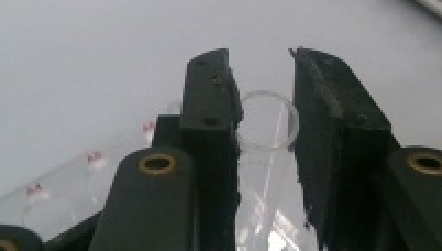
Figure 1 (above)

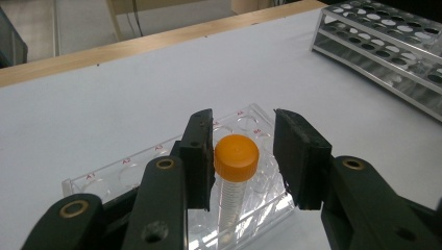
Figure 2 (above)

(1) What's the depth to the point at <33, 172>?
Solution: 23.1 centimetres
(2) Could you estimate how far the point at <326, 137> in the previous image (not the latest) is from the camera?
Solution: 8.5 centimetres
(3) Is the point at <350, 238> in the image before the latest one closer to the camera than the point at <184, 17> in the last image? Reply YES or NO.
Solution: YES
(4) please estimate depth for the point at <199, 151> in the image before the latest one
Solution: 8.0 centimetres
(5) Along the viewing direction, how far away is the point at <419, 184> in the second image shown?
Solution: 22.8 centimetres
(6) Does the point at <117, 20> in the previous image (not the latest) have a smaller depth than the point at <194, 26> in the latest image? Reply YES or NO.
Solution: YES
